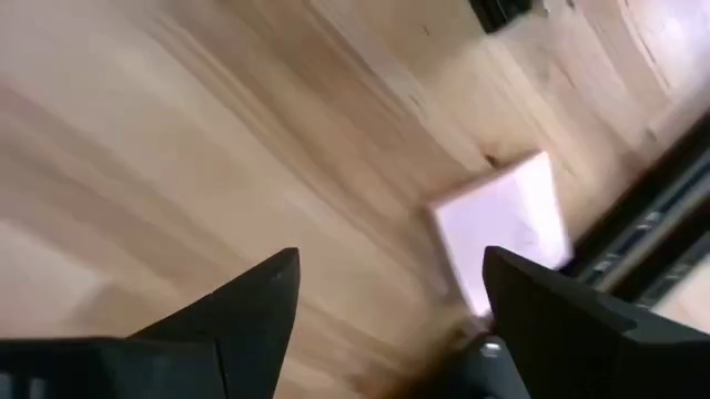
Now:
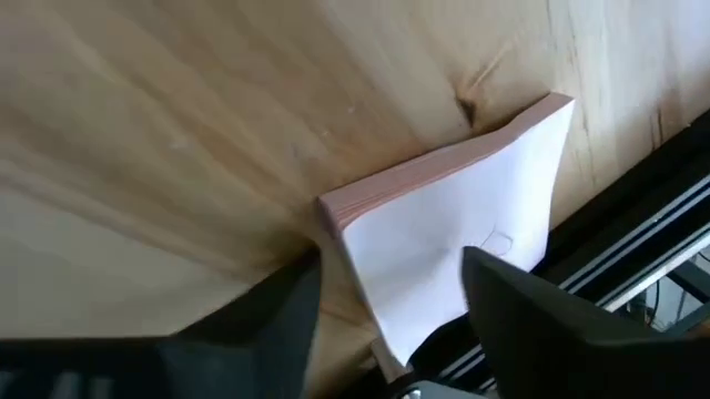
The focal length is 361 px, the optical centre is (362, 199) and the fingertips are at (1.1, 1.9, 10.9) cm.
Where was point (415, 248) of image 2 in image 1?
[478, 233]
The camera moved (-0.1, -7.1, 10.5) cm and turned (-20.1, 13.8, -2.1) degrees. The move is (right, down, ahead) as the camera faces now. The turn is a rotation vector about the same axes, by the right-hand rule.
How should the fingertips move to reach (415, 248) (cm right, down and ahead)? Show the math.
Same point in image 1: (478, 233)
Lens distortion: small
Corrected for the turn = (478, 233) rotated by (20.1, -13.8, 2.1) degrees = (389, 108)
Shift in y = 108 - 248 = -140 px
Pixels from centre = 108 - 199 = -91 px
Depth = (focal length · move down - pixels from centre · move ahead) / shift = (361 · (-7.1) - (-91) · 10.5) / (-140) = (-2563.1 - (-955.5)) / (-140) = -1607.6 / (-140) = 11.5 cm
Right of the camera = (x - centre x) · depth / focal length = (415 - 362) · 11.5 / 361 = 1.7 cm
Down from the camera = (y - centre y) · depth / focal length = (248 - 199) · 11.5 / 361 = 1.6 cm
Offset = (right, down, depth) - fingertips = (1.7, 1.6, 11.5) - (1.1, 1.9, 10.9) = (0.6, -0.3, 0.6) cm
Between the fingers? maybe
